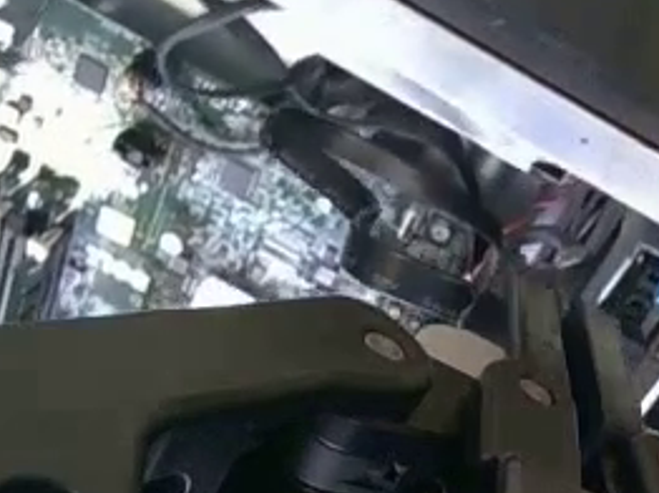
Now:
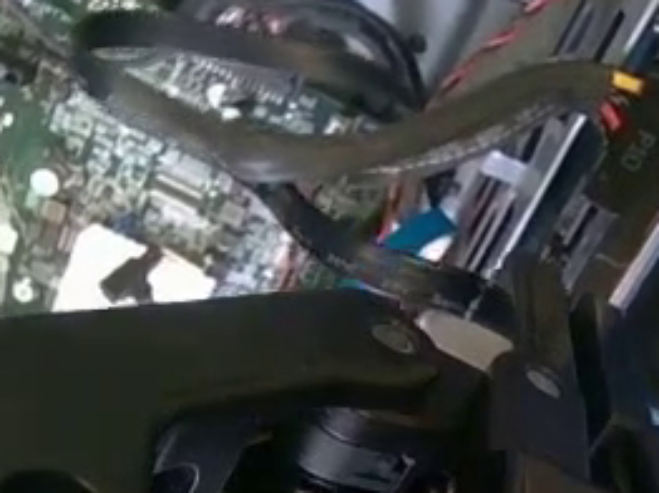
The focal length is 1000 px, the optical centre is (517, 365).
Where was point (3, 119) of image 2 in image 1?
[140, 187]
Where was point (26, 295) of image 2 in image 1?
hidden
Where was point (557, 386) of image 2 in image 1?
on the gripper
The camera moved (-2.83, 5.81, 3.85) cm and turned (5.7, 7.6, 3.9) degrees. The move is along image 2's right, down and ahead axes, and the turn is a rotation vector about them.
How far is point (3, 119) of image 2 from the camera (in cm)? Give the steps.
Same point in image 1: (140, 187)
Lens distortion: small
Corrected for the turn = (140, 187) rotated by (-5.7, -7.6, -3.9) degrees = (-23, 312)
Disparity in y = 312 - 119 = 193 px
Pixels from centre = 312 - 365 = -53 px
Depth = (focal length * move down - pixels from centre * move ahead) / disparity = (1000 * 5.81 - (-53) * 3.85) / 193 = (5810 - (-204.05)) / 193 = 6014.05 / 193 = 31.2 cm
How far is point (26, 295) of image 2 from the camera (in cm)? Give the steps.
Same point in image 1: hidden, so can't triangulate
Depth by eye: about 33.0 cm
